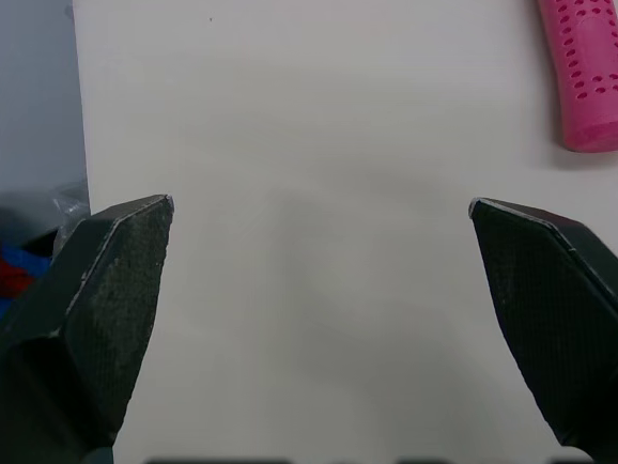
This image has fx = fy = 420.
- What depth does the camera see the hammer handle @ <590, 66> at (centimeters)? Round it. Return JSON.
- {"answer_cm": 16}
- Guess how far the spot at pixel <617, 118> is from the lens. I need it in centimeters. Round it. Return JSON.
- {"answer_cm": 15}
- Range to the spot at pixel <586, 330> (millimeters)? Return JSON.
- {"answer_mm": 63}
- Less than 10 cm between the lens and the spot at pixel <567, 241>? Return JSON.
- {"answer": true}
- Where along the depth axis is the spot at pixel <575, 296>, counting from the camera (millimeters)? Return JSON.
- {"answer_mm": 65}
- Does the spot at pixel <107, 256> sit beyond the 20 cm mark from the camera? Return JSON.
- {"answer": false}
